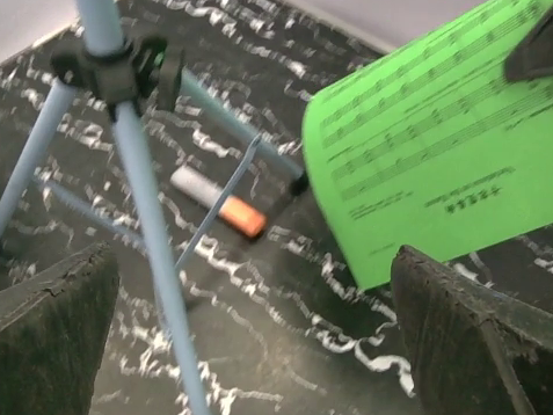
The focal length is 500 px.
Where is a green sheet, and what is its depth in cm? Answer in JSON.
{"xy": [459, 157], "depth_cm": 30.4}
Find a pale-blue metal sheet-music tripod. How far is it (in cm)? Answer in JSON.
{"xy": [121, 66], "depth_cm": 25.1}
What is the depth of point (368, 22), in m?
0.76
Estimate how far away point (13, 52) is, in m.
0.68
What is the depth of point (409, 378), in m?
0.44
